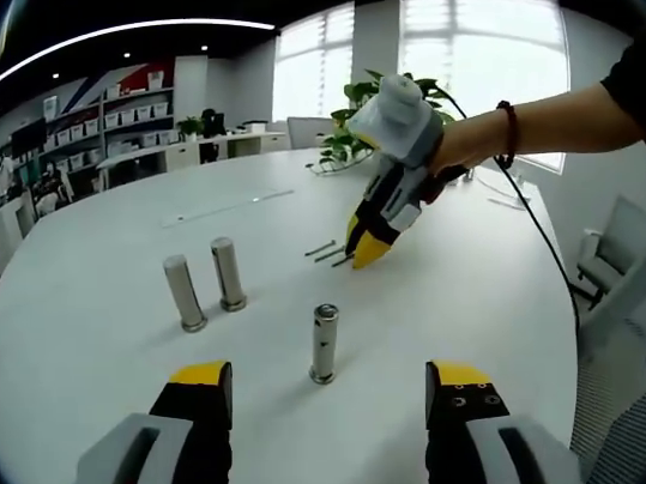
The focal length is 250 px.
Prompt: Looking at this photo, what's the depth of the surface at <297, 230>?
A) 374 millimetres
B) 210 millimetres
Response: A

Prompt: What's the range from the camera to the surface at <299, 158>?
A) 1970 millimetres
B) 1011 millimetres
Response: B

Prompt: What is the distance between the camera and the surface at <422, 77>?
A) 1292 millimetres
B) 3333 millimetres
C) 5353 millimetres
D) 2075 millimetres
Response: D

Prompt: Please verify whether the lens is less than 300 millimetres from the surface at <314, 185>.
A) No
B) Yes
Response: A

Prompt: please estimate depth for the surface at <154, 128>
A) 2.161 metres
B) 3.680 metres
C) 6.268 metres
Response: B

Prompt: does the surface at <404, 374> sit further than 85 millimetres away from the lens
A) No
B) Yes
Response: B

